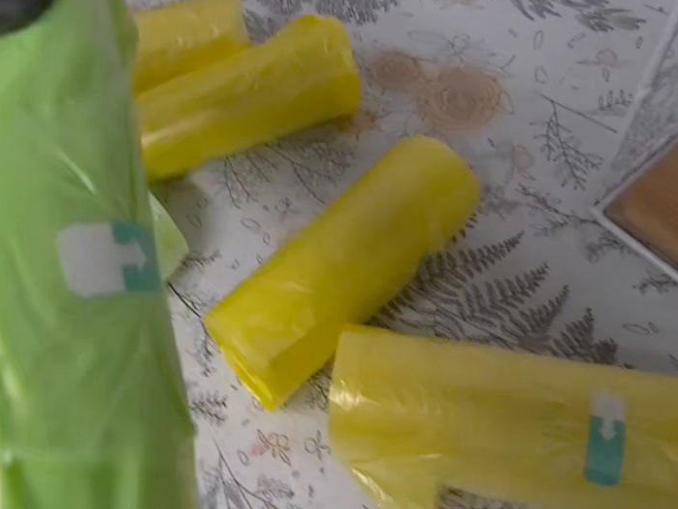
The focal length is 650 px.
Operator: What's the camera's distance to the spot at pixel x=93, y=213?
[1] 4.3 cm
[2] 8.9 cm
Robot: [2] 8.9 cm
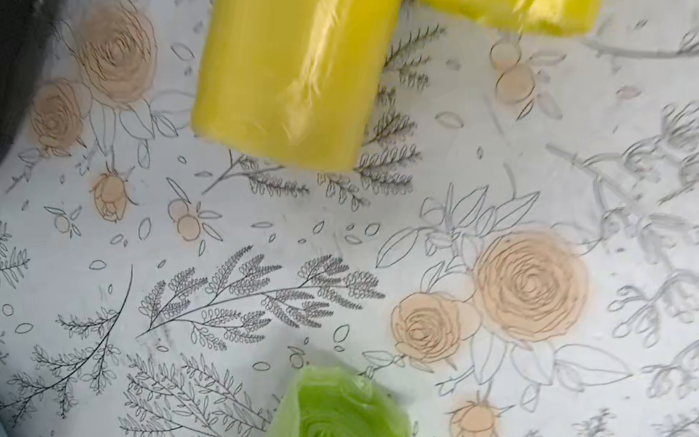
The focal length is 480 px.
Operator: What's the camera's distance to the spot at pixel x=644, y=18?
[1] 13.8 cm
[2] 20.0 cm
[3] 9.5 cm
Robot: [1] 13.8 cm
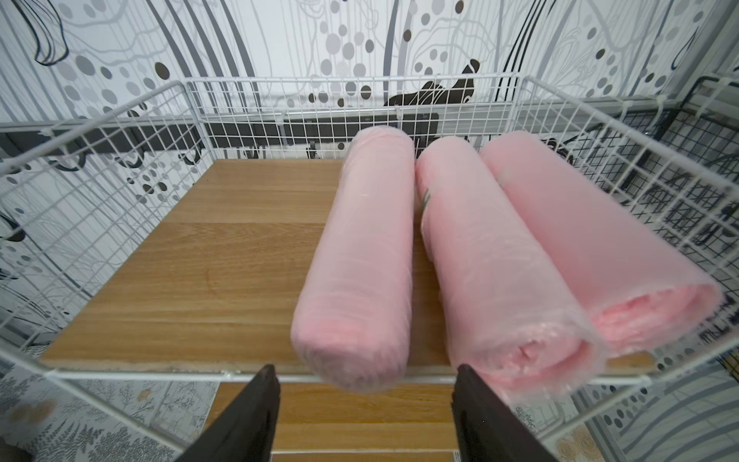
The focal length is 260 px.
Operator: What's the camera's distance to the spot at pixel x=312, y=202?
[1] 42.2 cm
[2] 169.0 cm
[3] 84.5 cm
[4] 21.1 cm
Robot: [4] 21.1 cm
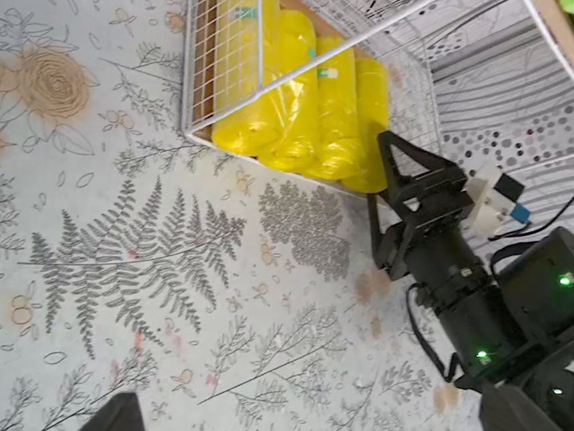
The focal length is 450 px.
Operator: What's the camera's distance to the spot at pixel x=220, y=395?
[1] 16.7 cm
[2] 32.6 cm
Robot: [2] 32.6 cm
